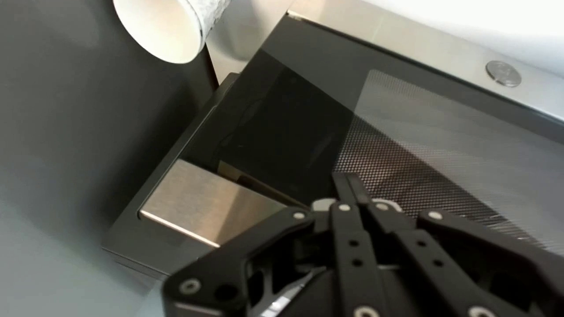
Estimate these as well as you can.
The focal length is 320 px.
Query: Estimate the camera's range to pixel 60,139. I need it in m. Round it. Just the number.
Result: 0.32
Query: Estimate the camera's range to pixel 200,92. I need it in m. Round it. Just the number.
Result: 0.50
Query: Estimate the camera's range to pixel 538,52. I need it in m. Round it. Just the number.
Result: 0.31
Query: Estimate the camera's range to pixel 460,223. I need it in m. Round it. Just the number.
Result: 0.12
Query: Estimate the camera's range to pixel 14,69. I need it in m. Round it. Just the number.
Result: 0.27
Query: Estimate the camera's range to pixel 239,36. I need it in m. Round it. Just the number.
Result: 0.43
